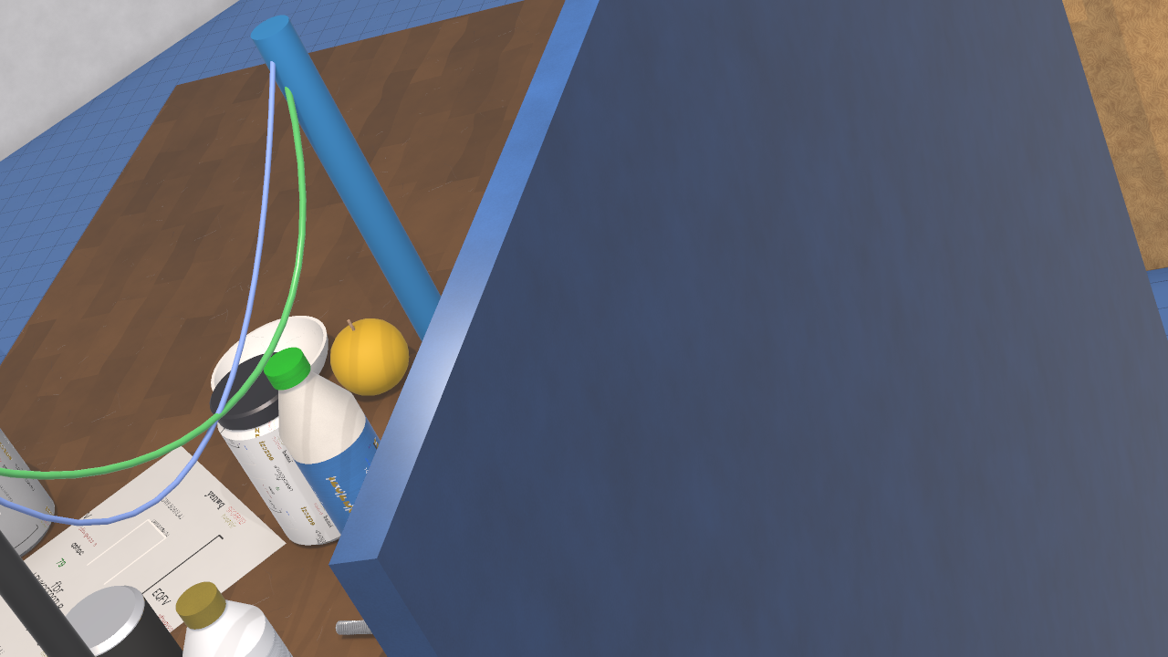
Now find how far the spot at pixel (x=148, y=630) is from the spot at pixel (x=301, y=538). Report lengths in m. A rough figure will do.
That's roughly 0.2 m.
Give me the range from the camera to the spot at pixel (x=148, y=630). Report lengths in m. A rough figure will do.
About 1.5 m from the camera.
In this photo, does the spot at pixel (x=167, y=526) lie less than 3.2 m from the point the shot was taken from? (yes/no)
Yes
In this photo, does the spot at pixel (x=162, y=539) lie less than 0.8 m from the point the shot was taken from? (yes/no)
No
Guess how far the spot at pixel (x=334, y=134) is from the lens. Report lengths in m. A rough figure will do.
It's 1.3 m away.
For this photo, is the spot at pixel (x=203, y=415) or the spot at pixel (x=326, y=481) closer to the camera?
Looks like the spot at pixel (x=326, y=481).
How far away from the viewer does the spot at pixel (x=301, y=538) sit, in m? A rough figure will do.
Roughly 1.6 m.
